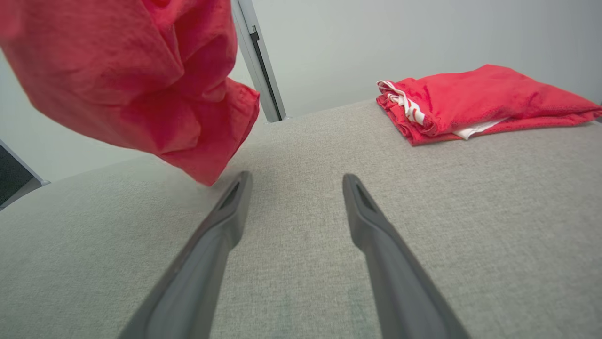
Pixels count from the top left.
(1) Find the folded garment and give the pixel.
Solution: [470, 98]
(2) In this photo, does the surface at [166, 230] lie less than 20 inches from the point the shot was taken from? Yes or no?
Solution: yes
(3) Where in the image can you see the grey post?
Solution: [257, 57]
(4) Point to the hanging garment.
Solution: [141, 84]
